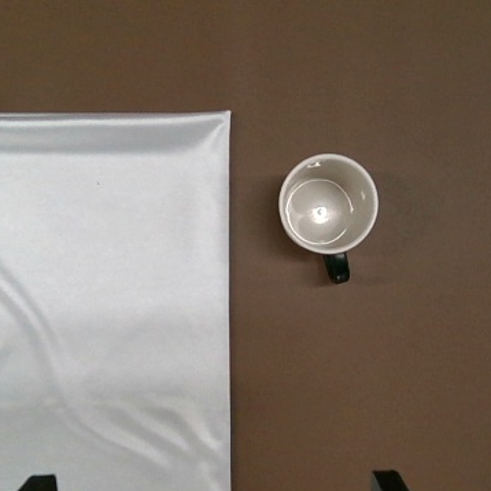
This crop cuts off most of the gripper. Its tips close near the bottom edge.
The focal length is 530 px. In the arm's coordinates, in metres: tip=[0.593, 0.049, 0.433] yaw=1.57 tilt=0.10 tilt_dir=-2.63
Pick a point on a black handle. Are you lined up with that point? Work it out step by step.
Black handle: at (338, 264)
Going straight down, the gripper lands at: (257, 327)
Gap right in the image ≈ 0.089 m
Gap up in the image ≈ 0.070 m
Image right, in the arm's axes = (cos(yaw), sin(yaw)) = (cos(1.57), sin(1.57)) = (0.001, 1.000)
Image up, in the arm's axes = (-sin(yaw), cos(yaw)) = (-1.000, 0.001)
Move = gap right × image right + gap up × image up = 0.089 × (0.001, 1.000) + 0.070 × (-1.000, 0.001) = (-0.070, 0.089) m
Goal = tip + move = (0.593, 0.049) + (-0.070, 0.089) = (0.523, 0.138) m
Length of the move = √((-0.070)² + 0.089²) = 0.113 m
Lined up (within 0.02 m)? 0.113 ≥ 0.02, so no
